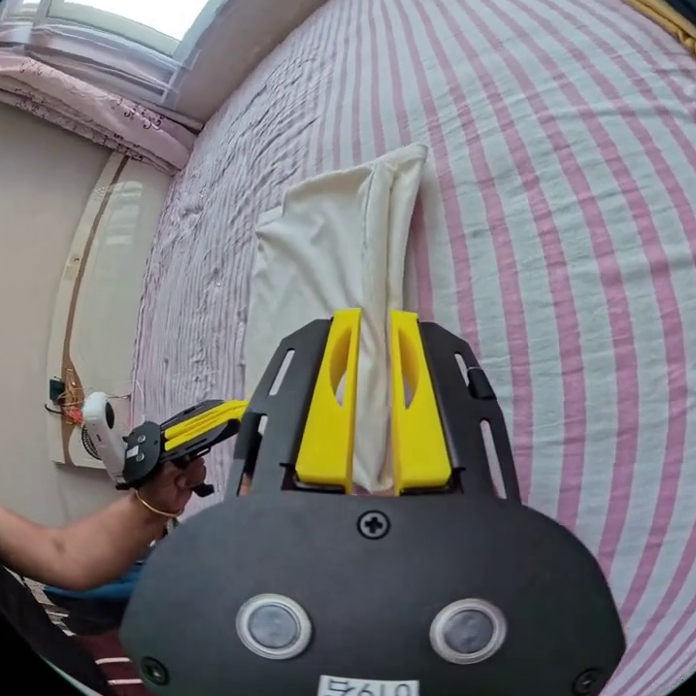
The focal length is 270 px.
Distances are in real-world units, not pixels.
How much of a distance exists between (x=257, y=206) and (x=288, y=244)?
21.1cm

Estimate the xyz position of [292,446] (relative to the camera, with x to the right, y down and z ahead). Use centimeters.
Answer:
(-1.5, 2.6, 7.0)

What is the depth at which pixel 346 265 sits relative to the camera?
25.7 cm

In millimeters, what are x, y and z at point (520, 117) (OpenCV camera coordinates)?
(146, -195, 147)

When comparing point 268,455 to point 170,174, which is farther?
point 170,174

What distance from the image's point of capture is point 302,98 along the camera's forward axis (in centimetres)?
40.4

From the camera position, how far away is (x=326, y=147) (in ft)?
1.060

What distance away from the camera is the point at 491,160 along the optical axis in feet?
0.562

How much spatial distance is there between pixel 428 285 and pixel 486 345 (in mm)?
70

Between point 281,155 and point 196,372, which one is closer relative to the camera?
point 281,155

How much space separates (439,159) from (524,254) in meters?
0.130

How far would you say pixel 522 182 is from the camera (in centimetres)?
15.5

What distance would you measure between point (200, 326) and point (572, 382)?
702mm

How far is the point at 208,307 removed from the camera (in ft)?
1.950

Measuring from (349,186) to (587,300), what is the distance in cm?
24.6

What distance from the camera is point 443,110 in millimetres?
201

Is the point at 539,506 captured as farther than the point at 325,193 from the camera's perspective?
No

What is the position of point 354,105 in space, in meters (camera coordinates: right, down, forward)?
(0.001, -0.346, 0.292)

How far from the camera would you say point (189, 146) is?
49.28 inches

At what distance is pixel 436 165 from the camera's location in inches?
8.25

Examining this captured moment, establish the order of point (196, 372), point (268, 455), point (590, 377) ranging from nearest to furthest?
point (268, 455) < point (590, 377) < point (196, 372)

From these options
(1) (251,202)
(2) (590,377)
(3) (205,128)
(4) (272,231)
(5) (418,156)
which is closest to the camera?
(2) (590,377)

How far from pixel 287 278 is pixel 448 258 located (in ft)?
0.678
